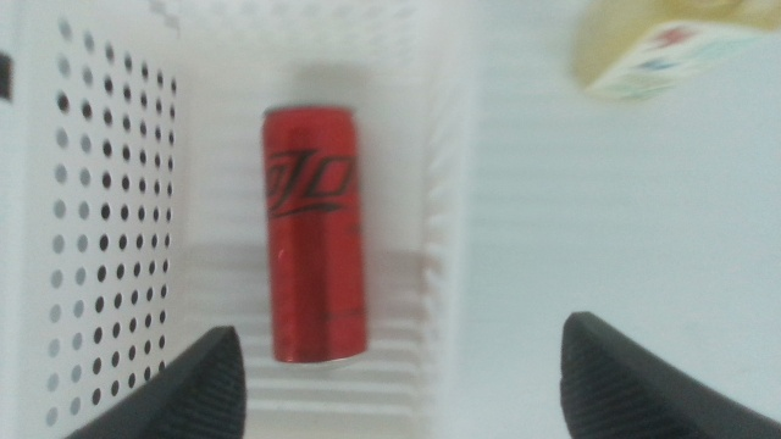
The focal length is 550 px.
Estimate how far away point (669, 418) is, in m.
0.079
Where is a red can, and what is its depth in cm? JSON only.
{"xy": [315, 232], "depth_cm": 27.4}
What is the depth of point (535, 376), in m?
0.343
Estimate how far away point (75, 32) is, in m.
0.235
